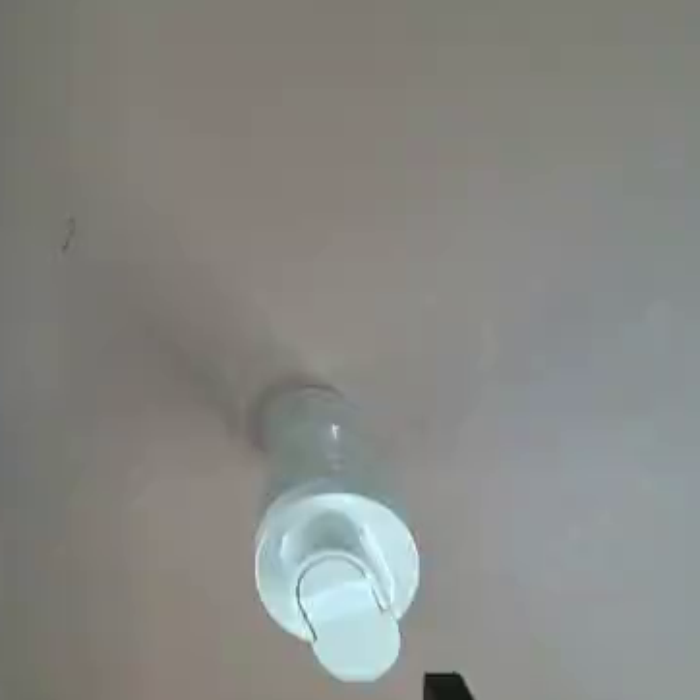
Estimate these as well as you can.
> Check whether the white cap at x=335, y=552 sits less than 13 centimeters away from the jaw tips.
Yep.
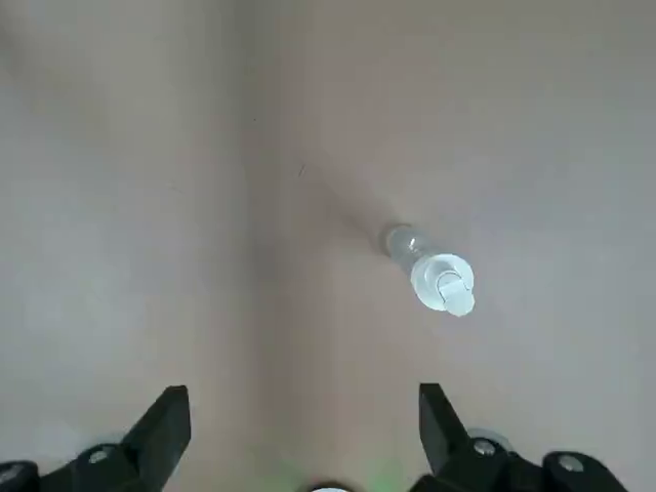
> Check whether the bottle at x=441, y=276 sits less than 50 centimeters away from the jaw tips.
Yep.
